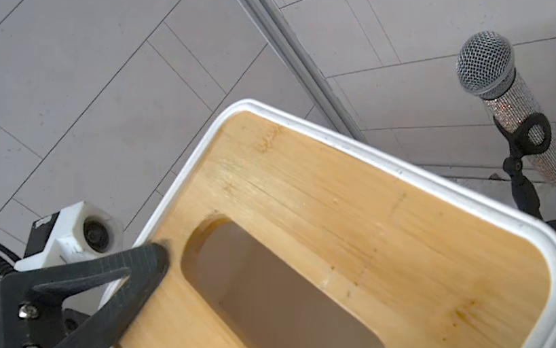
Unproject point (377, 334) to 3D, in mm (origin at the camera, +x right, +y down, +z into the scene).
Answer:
(33, 50, 143)

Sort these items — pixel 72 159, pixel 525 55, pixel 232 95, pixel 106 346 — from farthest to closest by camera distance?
1. pixel 232 95
2. pixel 72 159
3. pixel 525 55
4. pixel 106 346

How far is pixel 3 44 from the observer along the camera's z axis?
2.215 feet

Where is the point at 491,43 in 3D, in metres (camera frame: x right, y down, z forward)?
(0.184, -0.102, 0.386)

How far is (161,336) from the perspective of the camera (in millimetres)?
195

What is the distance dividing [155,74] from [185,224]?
57.9cm

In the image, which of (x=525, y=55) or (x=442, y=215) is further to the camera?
(x=525, y=55)

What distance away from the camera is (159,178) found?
0.77 metres

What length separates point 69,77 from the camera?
70.7 cm

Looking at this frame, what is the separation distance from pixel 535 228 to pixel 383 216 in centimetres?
4.9

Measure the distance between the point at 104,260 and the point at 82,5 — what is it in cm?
57.3

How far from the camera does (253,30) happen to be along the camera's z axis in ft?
2.75

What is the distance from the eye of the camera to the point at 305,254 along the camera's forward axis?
16.4 cm

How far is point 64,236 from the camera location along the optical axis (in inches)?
12.02

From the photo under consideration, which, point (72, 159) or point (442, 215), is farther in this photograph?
point (72, 159)

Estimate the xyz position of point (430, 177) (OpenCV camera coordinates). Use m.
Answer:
(0.050, 0.001, 0.144)

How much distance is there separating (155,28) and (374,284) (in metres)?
0.69

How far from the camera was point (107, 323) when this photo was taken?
208 millimetres

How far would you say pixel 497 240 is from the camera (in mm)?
117

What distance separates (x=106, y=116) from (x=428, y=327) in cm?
67.7

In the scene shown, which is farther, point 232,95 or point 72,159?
point 232,95

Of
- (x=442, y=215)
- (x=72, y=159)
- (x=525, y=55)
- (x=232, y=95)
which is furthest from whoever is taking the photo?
(x=232, y=95)

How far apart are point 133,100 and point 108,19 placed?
0.332 ft
